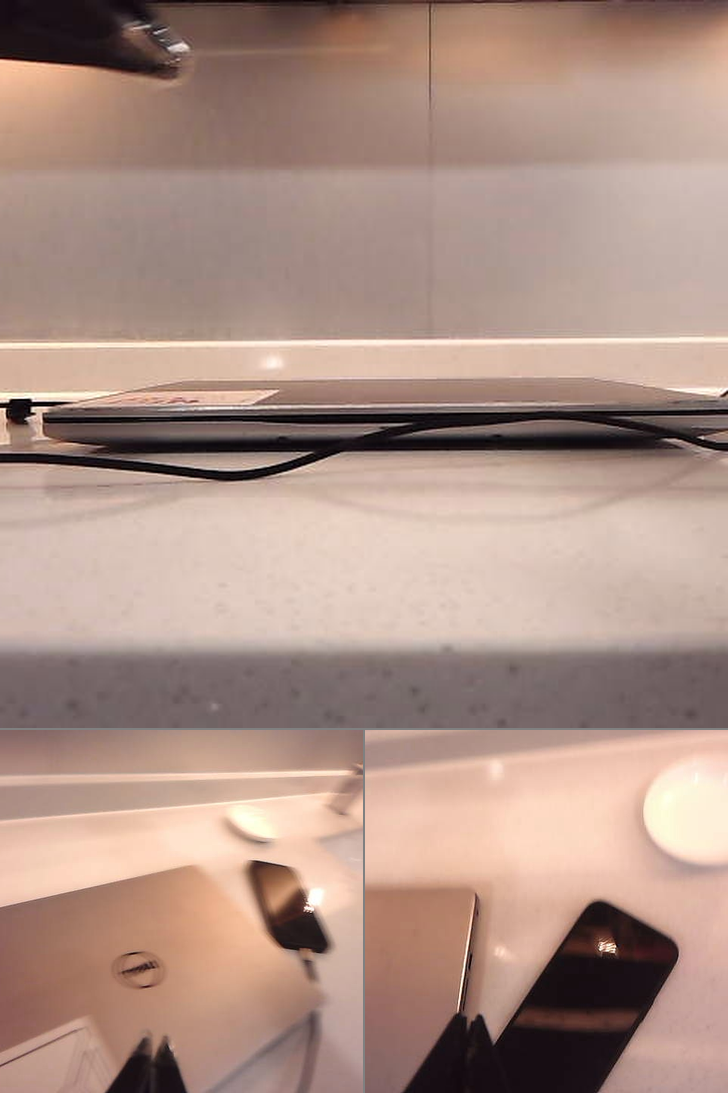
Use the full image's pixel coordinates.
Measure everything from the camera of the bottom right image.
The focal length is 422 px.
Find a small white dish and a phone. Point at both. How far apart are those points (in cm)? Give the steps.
Small white dish: pixel (709, 811), depth: about 37.2 cm
Phone: pixel (593, 1003), depth: about 32.7 cm
Gap across the image: about 19.0 cm
Depth gap = 37.2 - 32.7 = 4.5 cm
Distance = sqrt(gap across the image^2 + depth gap^2) = sqrt(19.0^2 + 4.5^2) = 19.5 cm
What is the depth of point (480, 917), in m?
0.396
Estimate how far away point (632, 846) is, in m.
0.385
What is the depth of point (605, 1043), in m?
0.313
